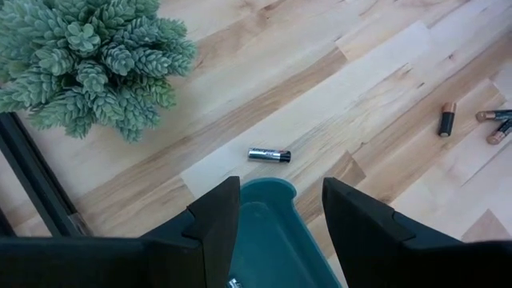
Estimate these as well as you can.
Seen from the wrist camera, should the robot steer its gripper right or left to retreat from the black-and-copper cylindrical battery at (450,106)?
Left.
Which side of the black-and-copper cylindrical battery at (450,106) do I nudge, right or left, so it ends up closer to the middle of the image?
Right.
